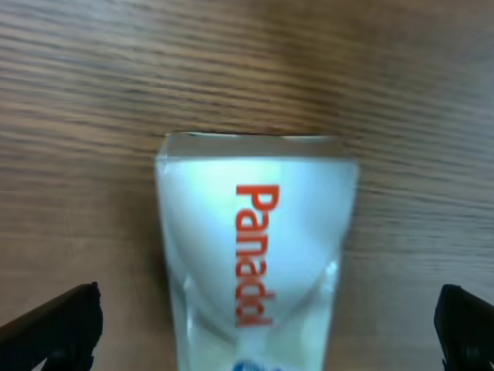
In image space, the end effector points at the white carton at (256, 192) after moving up.
